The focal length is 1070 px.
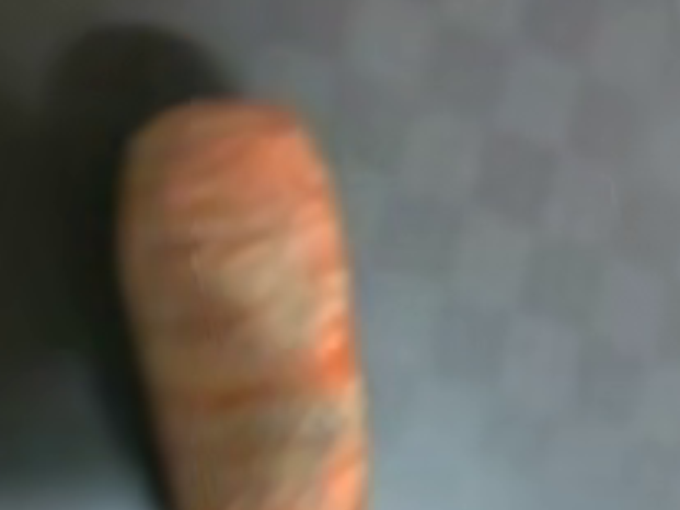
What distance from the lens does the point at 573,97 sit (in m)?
0.166

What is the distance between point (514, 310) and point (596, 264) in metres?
0.015

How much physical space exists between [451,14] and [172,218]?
0.200ft

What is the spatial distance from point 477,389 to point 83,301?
60 mm

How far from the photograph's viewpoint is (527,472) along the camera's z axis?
0.165 metres

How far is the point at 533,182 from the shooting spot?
0.164m

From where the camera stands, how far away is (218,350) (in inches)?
4.70

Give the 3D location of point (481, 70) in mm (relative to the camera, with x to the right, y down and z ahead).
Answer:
(20, -26, 160)

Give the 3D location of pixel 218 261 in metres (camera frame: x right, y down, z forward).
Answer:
(-0.014, 0.001, 0.118)

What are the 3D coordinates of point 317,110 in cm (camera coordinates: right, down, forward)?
(-0.4, -2.0, 15.1)

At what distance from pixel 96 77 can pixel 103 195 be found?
0.016m

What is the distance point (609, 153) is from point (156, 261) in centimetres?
8.0

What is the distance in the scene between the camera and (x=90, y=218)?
13.9cm

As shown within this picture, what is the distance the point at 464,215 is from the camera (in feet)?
0.525

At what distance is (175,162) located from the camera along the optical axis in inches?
4.70

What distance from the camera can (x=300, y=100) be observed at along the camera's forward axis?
15.0 centimetres

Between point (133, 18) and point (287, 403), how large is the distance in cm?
5.6

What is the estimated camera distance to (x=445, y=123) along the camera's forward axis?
6.23 inches
